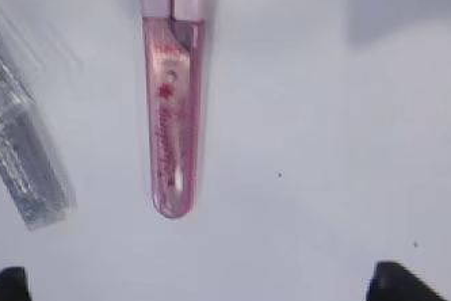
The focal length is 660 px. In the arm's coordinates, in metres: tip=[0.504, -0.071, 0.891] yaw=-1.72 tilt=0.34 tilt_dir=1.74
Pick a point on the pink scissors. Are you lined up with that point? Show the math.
Pink scissors: at (175, 48)
Spot straight below the gripper: (288, 77)
Gap right in the picture ≈ -0.034 m
Gap up in the picture ≈ 0.007 m
Picture right, in the arm's axes = (cos(yaw), sin(yaw)) = (cos(-1.72), sin(-1.72)) = (-0.149, -0.989)
Picture up, in the arm's axes = (-sin(yaw), cos(yaw)) = (0.989, -0.149)
Move = gap right * picture right + gap up * picture up = -0.034 * (-0.149, -0.989) + 0.007 * (0.989, -0.149) = (0.012, 0.033) m
Target = tip + move = (0.504, -0.071) + (0.012, 0.033) = (0.516, -0.038) m
Length of the move = sqrt(0.012^2 + 0.033^2) = 0.035 m
Lined up (within 0.02 m)? 0.035 >= 0.02, so no
